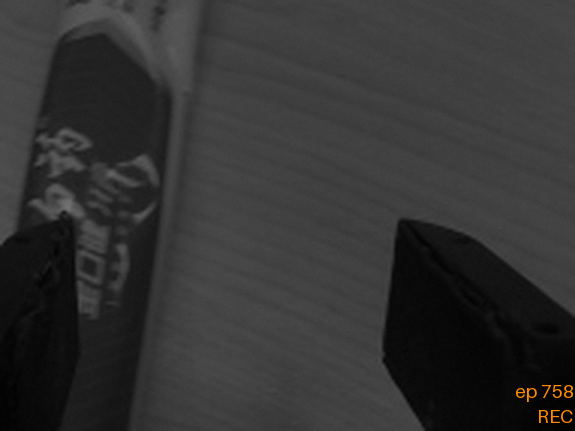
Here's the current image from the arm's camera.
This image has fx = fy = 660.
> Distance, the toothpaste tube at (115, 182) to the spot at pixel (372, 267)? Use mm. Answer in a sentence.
As the crow flies, the toothpaste tube at (115, 182) to the spot at pixel (372, 267) is 68 millimetres.
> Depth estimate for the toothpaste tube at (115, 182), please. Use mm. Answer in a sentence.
Measured from the camera, the toothpaste tube at (115, 182) is 146 millimetres away.
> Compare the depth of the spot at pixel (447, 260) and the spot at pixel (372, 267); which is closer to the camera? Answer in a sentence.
Comparing the spot at pixel (447, 260) with the spot at pixel (372, 267), the nearer to the camera is the spot at pixel (447, 260).
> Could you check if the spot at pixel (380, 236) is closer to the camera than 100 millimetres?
nope
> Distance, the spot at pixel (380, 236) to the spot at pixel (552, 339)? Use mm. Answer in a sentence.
The distance from the spot at pixel (380, 236) to the spot at pixel (552, 339) is 104 millimetres.
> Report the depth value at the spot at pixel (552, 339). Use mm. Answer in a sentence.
From the lens, the spot at pixel (552, 339) is about 71 millimetres away.
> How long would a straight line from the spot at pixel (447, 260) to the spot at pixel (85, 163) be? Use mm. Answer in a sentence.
In the real scene, the spot at pixel (447, 260) and the spot at pixel (85, 163) are separated by 88 millimetres, point to point.
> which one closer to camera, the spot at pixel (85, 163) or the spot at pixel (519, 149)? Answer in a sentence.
Between the spot at pixel (85, 163) and the spot at pixel (519, 149), the one more in the foreground is the spot at pixel (85, 163).
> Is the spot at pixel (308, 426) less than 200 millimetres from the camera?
yep
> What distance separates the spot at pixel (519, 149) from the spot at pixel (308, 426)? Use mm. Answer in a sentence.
A string stretched from the spot at pixel (519, 149) to the spot at pixel (308, 426) would measure 98 millimetres.
